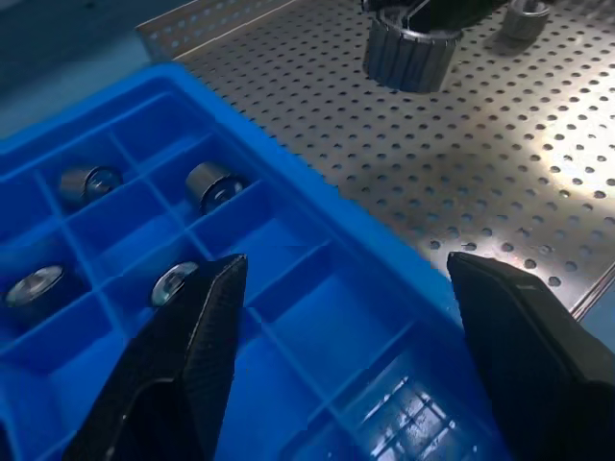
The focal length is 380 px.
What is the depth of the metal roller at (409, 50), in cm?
15.2
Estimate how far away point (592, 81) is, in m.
0.297
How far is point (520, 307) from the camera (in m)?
0.071
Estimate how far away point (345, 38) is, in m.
0.371
